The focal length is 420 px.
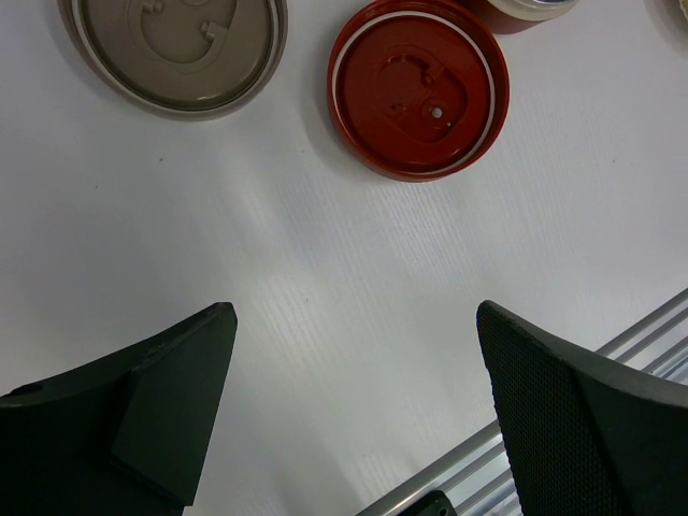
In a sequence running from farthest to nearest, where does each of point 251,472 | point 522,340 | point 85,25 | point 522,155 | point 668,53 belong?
point 668,53, point 522,155, point 251,472, point 85,25, point 522,340

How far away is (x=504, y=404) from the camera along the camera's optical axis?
0.403ft

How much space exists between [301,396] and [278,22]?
24.5 cm

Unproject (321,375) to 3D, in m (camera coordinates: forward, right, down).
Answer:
(0.303, -0.020, 0.084)

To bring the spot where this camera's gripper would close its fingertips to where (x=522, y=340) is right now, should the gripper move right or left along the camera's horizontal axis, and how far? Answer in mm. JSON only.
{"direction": "right", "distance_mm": 44}

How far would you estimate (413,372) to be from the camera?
0.326 m

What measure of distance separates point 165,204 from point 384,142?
0.462ft

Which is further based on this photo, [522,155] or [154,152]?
[522,155]

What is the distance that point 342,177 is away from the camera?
284 millimetres

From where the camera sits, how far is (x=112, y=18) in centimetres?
22.4

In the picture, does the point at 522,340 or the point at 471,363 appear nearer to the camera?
the point at 522,340

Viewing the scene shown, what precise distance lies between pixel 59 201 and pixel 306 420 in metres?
0.212

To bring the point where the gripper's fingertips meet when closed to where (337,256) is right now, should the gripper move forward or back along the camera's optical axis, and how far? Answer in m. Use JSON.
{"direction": "forward", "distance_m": 0.143}

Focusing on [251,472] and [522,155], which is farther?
[522,155]

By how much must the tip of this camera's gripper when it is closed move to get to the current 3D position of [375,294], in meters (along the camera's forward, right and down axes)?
(0.156, 0.018, 0.006)

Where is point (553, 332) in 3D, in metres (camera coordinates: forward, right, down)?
(0.365, 0.178, 0.065)

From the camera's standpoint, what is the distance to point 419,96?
27.3cm

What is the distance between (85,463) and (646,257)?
0.453m

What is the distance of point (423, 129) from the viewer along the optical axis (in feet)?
0.894

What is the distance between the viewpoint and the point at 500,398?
126 millimetres

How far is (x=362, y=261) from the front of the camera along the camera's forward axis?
11.75 inches

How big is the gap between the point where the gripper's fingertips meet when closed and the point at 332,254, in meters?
0.144

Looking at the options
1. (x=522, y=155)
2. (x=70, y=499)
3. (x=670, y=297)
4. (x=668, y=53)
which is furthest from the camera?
(x=670, y=297)

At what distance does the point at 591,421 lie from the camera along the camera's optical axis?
0.077 meters

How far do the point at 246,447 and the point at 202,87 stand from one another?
0.238 m

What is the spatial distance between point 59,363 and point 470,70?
1.032 ft

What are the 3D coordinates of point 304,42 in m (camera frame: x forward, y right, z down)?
(0.263, -0.028, -0.136)
